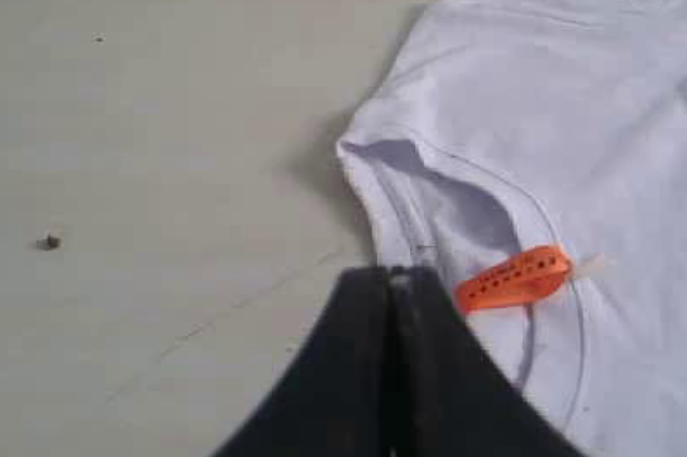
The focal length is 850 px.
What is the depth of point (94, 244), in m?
0.358
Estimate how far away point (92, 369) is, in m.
0.308
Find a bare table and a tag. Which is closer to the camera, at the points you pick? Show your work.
Bare table: at (90, 109), depth ~ 43.4 cm
Tag: at (516, 277), depth ~ 32.8 cm
Comparison: 32.8 < 43.4
Answer: tag
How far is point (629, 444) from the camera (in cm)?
28.2
